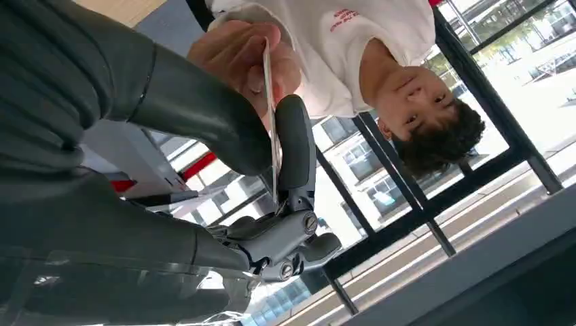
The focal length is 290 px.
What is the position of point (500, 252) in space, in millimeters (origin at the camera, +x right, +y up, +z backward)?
(2078, -853, -2842)

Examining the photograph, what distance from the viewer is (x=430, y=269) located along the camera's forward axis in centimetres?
299.0

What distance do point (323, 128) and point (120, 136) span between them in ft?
8.143

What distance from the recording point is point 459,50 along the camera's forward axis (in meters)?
3.132

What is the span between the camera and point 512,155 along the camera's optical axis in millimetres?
3077

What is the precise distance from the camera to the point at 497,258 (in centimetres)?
284.4

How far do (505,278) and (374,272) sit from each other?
1.216 meters

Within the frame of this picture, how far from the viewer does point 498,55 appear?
10.431ft

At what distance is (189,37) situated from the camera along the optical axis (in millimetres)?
2003

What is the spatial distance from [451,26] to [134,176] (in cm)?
349.5

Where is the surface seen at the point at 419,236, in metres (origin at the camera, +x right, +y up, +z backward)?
(1.438, -0.778, -3.208)

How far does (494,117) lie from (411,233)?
153.6 cm

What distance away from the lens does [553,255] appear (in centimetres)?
272.6

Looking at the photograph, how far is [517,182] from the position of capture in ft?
10.117
